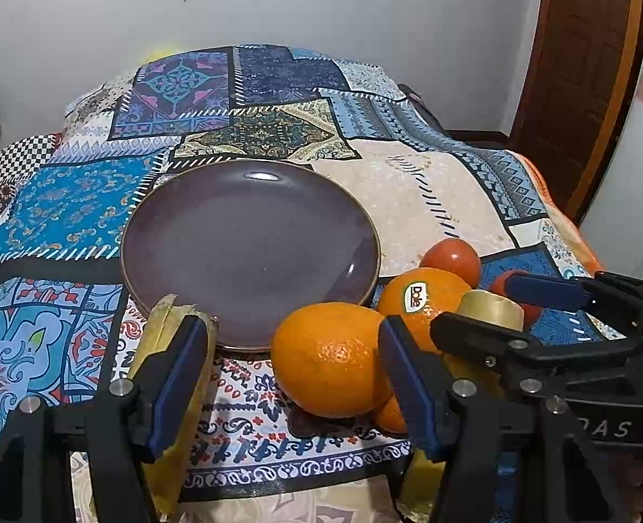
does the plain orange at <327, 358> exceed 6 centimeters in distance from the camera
yes
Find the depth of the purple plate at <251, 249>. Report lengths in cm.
around 25.4 centimeters
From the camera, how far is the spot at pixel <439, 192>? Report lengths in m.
around 0.325 meters
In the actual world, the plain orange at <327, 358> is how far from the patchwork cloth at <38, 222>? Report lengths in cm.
around 32.2 centimeters
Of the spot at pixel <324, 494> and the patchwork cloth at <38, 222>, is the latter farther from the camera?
yes
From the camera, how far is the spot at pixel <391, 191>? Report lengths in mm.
around 325 millimeters
